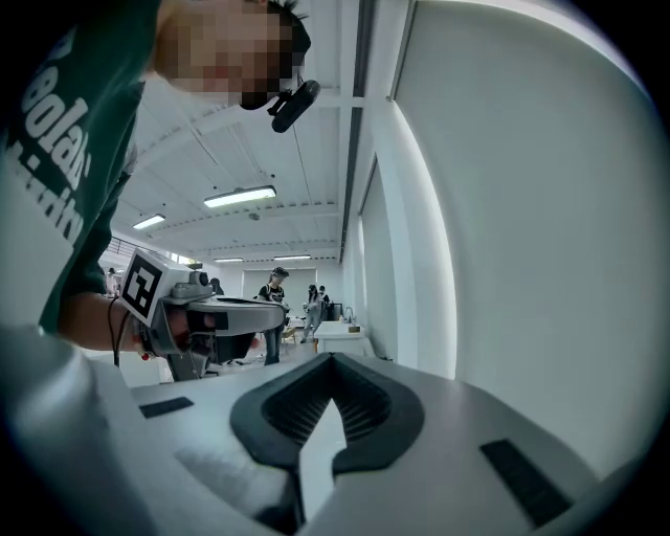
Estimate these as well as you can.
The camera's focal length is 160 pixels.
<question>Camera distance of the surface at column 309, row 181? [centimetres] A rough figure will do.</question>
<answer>217 centimetres</answer>
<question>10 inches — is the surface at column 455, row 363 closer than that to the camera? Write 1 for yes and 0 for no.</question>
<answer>0</answer>
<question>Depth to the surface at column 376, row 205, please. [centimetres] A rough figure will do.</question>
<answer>170 centimetres</answer>
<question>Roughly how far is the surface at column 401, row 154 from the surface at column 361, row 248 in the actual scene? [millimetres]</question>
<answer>1824 millimetres</answer>
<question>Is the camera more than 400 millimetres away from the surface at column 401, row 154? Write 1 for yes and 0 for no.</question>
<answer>1</answer>
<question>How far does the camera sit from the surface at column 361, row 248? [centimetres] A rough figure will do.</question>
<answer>253 centimetres</answer>
